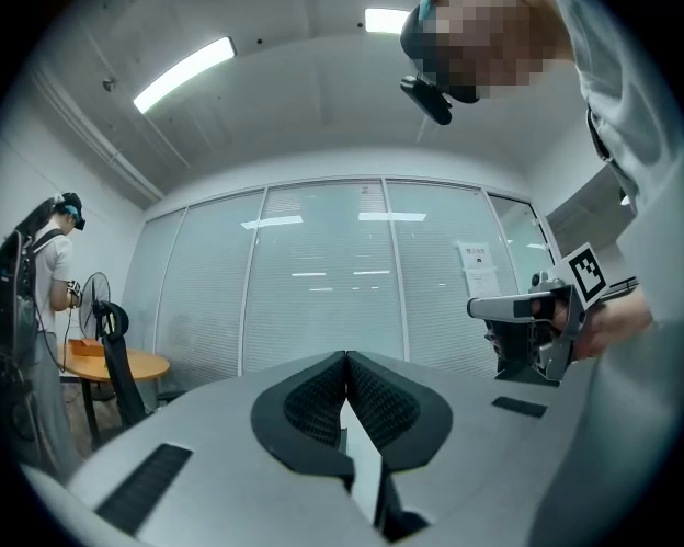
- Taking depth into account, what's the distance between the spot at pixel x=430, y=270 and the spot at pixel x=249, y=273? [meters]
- 1.457 m
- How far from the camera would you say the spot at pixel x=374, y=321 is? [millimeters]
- 1112 mm
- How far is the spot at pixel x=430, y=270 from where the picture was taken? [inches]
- 48.0 in
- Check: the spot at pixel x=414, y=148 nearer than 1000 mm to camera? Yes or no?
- no
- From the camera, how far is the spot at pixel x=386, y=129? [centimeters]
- 183.8 cm
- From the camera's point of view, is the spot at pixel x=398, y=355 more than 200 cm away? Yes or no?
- no
